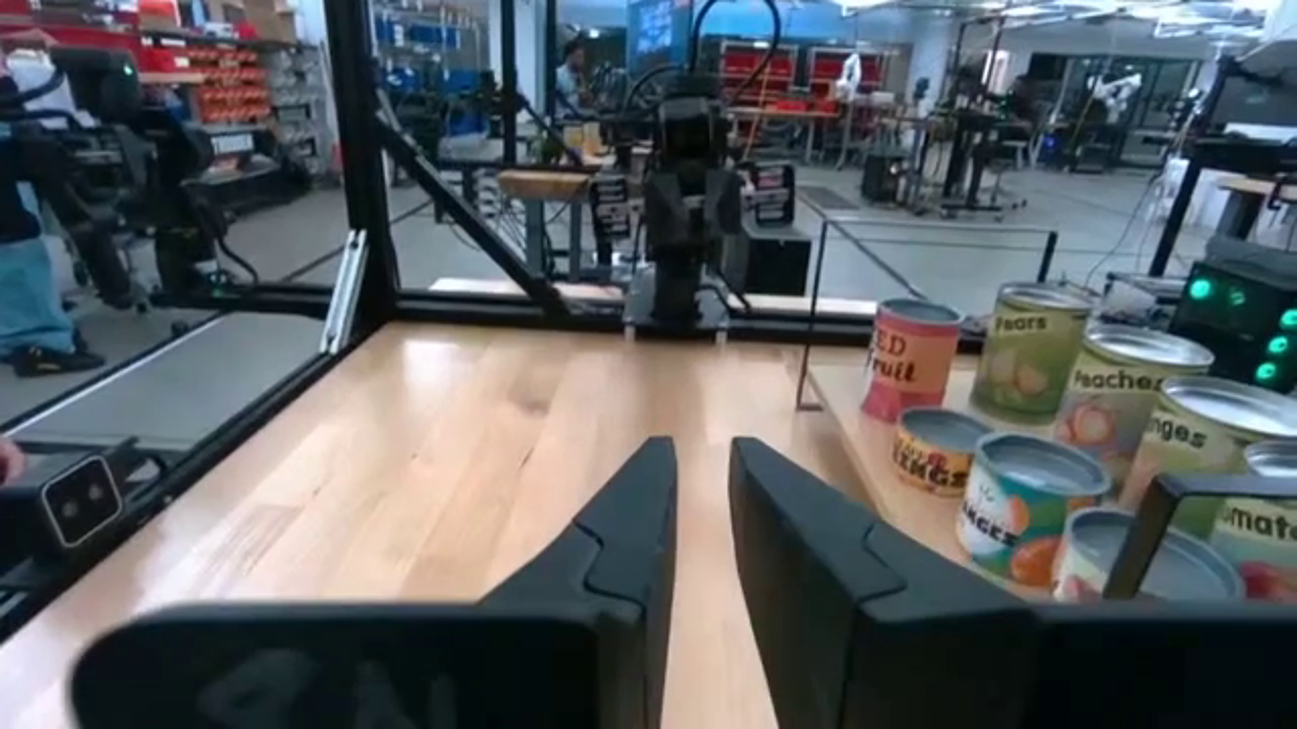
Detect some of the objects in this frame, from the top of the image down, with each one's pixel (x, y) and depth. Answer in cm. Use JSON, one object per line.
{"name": "metal shelving unit", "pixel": [825, 63], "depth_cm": 521.6}
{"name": "wooden workbench", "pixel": [1239, 217], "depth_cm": 336.4}
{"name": "black box with green lights", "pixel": [1245, 310], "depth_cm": 294.7}
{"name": "tin can", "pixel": [1034, 335], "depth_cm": 49.3}
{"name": "tin can", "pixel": [912, 351], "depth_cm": 48.4}
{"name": "tin can", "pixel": [1113, 383], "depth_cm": 40.4}
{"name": "wooden workbench", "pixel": [840, 385], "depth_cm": 56.9}
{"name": "tin can", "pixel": [1198, 424], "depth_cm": 32.2}
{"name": "tin can", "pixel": [933, 448], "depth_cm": 41.3}
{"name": "wooden workbench", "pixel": [430, 464], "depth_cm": 50.8}
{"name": "tin can", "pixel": [1022, 493], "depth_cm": 33.4}
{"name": "tin can", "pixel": [1257, 535], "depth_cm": 27.0}
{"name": "tin can", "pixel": [1182, 568], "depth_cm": 28.0}

